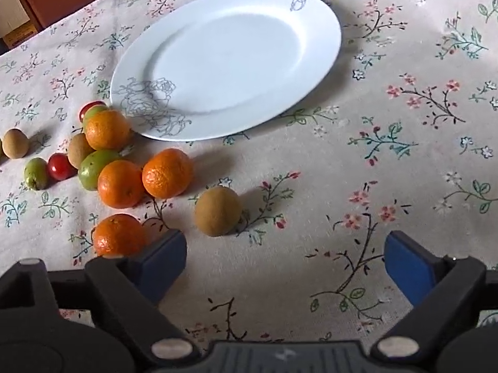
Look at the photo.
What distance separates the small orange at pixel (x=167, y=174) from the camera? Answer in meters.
Looks like 0.229 meters.
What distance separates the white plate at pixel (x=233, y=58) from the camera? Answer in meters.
Looks like 0.326 meters.
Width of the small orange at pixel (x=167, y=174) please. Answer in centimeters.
Something like 3.5 centimeters.
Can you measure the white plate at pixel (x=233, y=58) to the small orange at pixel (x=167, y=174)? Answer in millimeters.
Around 137 millimeters.
